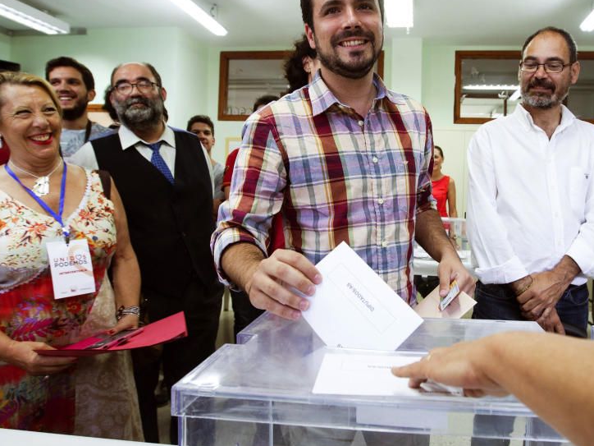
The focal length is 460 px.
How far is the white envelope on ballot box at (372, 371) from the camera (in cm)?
60.7
